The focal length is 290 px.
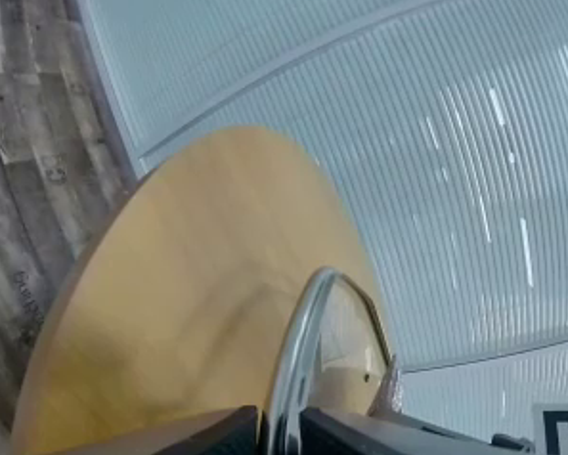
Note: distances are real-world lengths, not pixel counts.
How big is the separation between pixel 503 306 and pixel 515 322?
71mm

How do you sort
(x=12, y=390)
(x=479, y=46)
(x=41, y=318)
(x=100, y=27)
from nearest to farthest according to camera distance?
(x=12, y=390) < (x=41, y=318) < (x=479, y=46) < (x=100, y=27)

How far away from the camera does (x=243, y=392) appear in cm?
16.7

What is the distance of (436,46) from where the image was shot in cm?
68.2

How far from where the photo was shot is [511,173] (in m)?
0.678

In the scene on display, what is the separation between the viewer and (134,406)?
9.9 centimetres

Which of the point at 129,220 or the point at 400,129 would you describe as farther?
the point at 400,129

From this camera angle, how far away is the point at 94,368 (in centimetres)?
9.1

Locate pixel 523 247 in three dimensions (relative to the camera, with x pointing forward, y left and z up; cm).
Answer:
(69.4, -68.1, -3.5)

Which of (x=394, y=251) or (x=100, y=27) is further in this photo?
(x=100, y=27)

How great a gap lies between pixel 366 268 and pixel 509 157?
50.1 centimetres

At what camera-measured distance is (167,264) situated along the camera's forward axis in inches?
5.76

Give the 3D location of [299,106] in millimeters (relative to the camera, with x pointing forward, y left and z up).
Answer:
(831, -46, 357)

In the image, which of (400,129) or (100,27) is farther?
(100,27)

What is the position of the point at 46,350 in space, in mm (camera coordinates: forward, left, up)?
(78, 86, -42)

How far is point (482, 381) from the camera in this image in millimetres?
774

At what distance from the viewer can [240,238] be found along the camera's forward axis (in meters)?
0.223

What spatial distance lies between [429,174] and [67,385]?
854 mm

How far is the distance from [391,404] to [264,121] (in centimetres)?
82.7

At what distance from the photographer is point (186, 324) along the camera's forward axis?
5.67 inches

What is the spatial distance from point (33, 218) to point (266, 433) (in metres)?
0.865

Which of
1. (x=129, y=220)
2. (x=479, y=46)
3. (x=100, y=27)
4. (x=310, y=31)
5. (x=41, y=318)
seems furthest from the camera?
(x=100, y=27)

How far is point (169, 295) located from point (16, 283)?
0.715 meters
